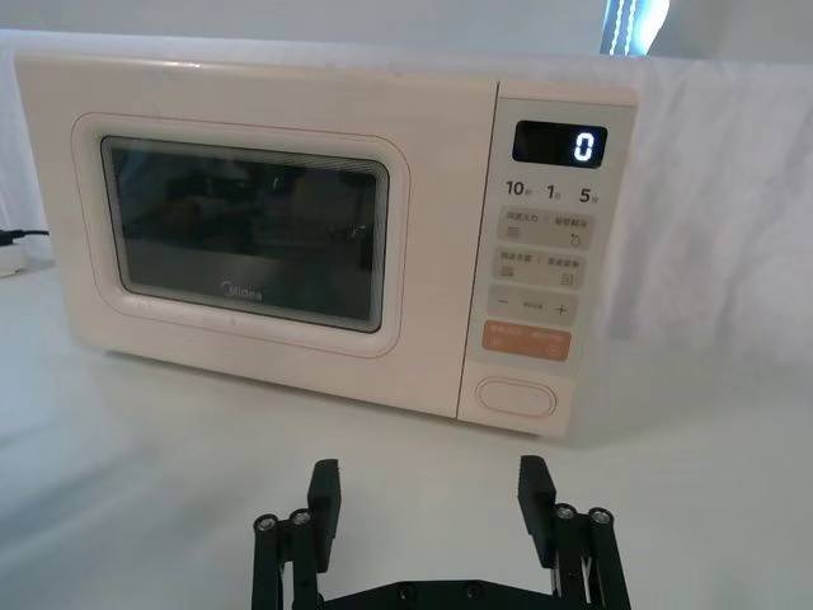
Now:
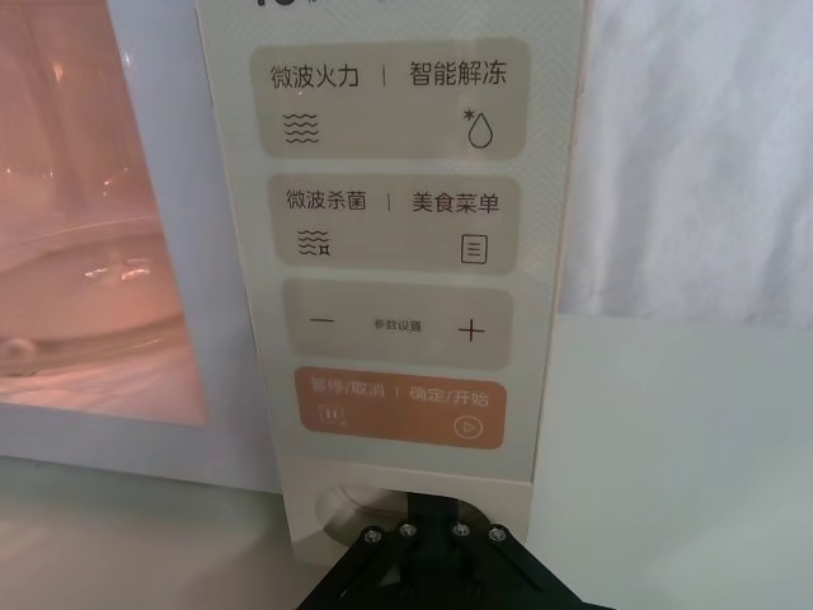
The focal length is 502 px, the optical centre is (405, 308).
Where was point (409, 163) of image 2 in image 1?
[549, 248]
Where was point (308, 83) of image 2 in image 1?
[519, 218]
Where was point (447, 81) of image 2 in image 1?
[567, 224]
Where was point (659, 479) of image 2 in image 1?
[633, 414]
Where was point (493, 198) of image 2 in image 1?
[577, 262]
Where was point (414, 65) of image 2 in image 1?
[557, 218]
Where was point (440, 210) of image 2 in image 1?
[556, 264]
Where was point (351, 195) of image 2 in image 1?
[525, 256]
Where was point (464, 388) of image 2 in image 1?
[554, 333]
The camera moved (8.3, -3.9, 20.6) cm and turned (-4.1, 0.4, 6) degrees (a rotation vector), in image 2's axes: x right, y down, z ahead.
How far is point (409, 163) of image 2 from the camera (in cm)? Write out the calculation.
Match in image 1: (549, 248)
Lens distortion: small
Without the rotation = (549, 248) rotated by (4.1, -0.4, -6) degrees = (538, 197)
Shift in x = 538 − 409 = 129 px
Pixels from centre = 538 − 405 = 133 px
Depth = (focal length × move right − pixels from centre × move ahead) ÷ shift = (502 × 8.3 − 133 × 20.6) ÷ 129 = (4166.6 − 2739.8) ÷ 129 = 1426.8 ÷ 129 = 11.1 cm
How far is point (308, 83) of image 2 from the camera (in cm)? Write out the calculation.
Match in image 1: (519, 218)
Lens distortion: small
Without the rotation = (519, 218) rotated by (4.1, -0.4, -6) degrees = (505, 169)
Shift in x = 505 − 308 = 197 px
Pixels from centre = 505 − 405 = 100 px
Depth = (focal length × move right − pixels from centre × move ahead) ÷ shift = (502 × 8.3 − 100 × 20.6) ÷ 197 = (4166.6 − 2060) ÷ 197 = 2106.6 ÷ 197 = 10.7 cm
